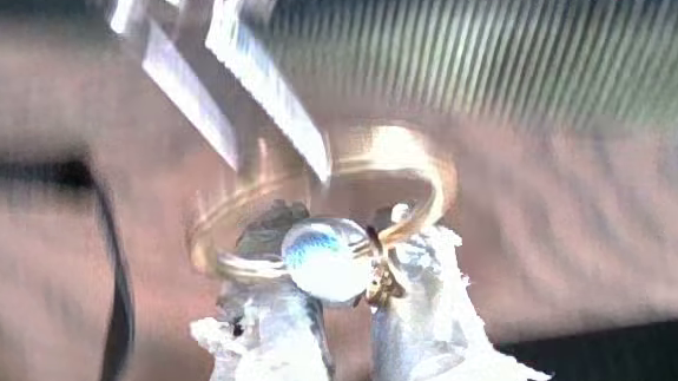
Q: From the camera, how far is the point at (18, 144)?
a: 15.2 cm
b: 9.9 cm
c: 23.4 cm
A: c
Q: What's the straight distance from the point at (18, 144) over to the point at (70, 172)?
A: 1.9 cm.
Q: what depth is the point at (590, 184) at
a: 21.0 cm
b: 10.3 cm
A: a
Q: Could you estimate how far the point at (70, 172) is from the camera?
a: 23.3 cm
b: 16.5 cm
c: 11.7 cm
A: a
Q: In the actual world, the point at (669, 355) is how far from the point at (590, 184)?
a: 5.4 cm
b: 9.3 cm
c: 3.1 cm
d: 1.8 cm
A: a
Q: Checking: how far is the point at (557, 329) from my camera right now?
a: 21.9 cm
b: 11.5 cm
A: a
Q: How far from the camera would you say the point at (557, 139) is?
a: 14.5 cm
b: 21.0 cm
A: b
